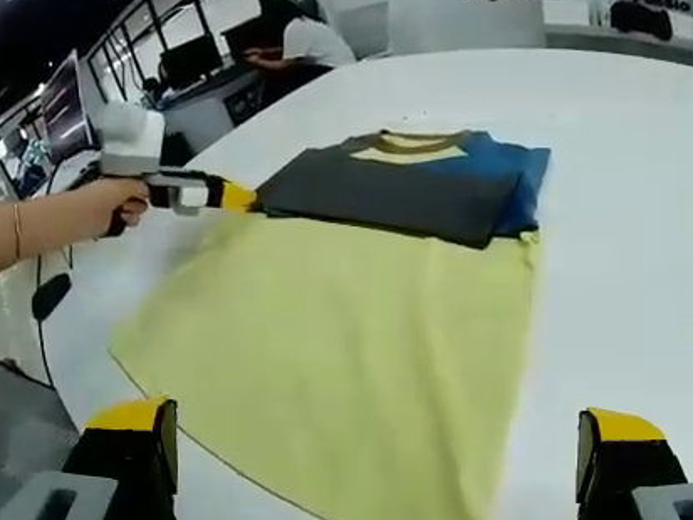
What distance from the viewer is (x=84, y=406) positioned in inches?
9.98

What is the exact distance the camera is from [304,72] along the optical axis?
1.929 m

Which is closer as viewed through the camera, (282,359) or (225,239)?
(282,359)

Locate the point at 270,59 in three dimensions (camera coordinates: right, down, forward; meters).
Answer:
(-0.490, -1.249, 1.929)

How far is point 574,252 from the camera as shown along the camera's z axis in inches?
9.07

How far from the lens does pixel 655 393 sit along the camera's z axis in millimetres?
132

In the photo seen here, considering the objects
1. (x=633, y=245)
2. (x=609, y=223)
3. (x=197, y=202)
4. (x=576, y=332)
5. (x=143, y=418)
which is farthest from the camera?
(x=197, y=202)

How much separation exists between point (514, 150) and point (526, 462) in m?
0.325

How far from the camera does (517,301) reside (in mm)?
217

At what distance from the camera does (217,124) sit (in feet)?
6.838

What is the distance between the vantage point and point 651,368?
0.472 ft

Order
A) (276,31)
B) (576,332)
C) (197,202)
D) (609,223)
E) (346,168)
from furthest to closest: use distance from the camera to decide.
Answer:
(276,31) > (346,168) > (197,202) > (609,223) > (576,332)

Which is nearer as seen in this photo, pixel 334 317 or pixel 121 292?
pixel 334 317

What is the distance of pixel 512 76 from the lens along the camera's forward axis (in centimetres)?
59.5

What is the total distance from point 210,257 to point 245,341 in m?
0.147

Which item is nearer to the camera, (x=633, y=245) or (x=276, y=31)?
(x=633, y=245)

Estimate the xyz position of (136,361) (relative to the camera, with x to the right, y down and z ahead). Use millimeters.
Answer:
(-198, 96, 281)

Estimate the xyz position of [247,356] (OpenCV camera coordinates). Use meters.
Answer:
(-0.075, 0.073, 0.253)

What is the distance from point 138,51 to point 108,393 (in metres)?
5.638

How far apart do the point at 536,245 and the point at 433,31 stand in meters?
2.598

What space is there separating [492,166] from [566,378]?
24.3 centimetres

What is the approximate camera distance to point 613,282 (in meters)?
0.198

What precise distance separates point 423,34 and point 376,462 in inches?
109.06
